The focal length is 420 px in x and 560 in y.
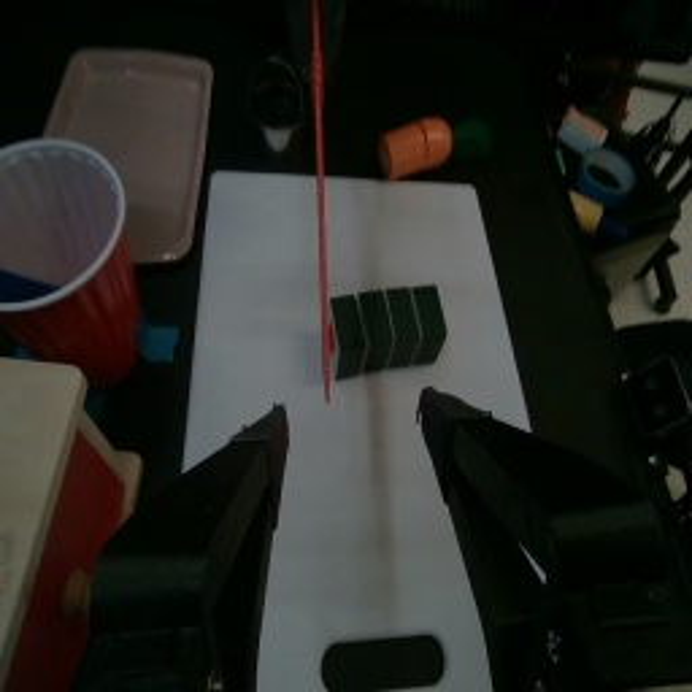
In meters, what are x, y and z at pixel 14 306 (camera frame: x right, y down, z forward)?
(-0.179, -0.019, 0.223)

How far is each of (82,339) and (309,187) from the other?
0.826 feet

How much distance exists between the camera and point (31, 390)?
0.678 feet

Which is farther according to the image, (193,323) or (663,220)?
(663,220)

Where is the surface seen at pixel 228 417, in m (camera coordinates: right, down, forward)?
(-0.094, 0.038, 0.330)

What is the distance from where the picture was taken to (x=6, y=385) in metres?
0.206

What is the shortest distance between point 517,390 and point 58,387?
34.0 cm

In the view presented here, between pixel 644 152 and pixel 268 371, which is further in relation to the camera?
pixel 644 152

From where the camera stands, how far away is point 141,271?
0.378 metres

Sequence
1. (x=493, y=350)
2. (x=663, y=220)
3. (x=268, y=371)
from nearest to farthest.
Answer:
(x=268, y=371), (x=493, y=350), (x=663, y=220)

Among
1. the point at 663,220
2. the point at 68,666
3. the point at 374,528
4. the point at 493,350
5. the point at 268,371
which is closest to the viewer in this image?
the point at 68,666

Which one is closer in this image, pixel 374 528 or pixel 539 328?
pixel 374 528

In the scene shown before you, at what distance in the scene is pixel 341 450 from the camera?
33.1 cm

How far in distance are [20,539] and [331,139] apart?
0.407m

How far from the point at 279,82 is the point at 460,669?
1.467ft

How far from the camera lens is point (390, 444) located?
337 millimetres

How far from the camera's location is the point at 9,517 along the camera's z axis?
0.602ft

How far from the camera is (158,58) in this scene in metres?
0.489

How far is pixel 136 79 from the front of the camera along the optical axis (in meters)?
0.482

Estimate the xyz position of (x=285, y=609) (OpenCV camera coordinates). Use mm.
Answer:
(-42, 131, 283)

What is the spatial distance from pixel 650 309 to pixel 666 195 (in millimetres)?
818

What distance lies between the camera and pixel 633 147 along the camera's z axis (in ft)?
2.697

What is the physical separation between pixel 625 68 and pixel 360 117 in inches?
52.52
